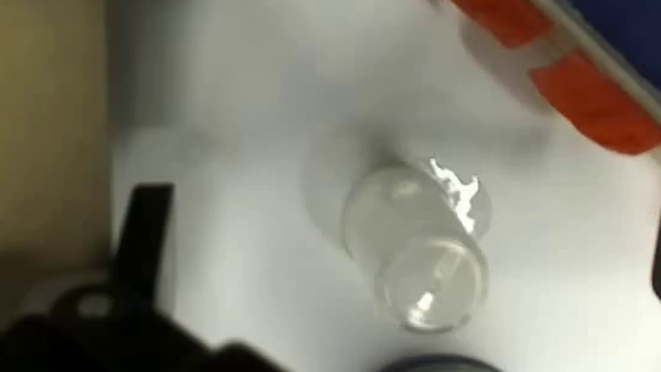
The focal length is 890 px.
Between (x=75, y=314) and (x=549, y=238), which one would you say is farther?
(x=549, y=238)

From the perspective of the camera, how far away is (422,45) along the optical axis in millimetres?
189

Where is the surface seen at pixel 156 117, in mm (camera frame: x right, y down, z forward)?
(-37, -14, 183)

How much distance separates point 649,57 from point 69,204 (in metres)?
0.10

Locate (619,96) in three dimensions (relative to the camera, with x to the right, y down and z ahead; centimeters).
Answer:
(5.2, -1.6, 16.6)

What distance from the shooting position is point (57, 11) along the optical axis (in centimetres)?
11.6

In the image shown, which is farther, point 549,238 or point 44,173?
point 549,238

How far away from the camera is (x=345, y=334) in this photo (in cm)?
20.9

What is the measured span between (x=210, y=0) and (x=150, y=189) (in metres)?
0.05

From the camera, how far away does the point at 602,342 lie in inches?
8.75

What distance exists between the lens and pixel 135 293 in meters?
0.12

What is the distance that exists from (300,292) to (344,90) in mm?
47

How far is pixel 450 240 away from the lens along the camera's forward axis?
0.20 m

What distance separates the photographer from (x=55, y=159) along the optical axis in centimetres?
12.2

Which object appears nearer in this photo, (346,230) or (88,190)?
(88,190)

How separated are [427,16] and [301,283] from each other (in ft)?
0.21

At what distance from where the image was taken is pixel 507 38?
0.17 m
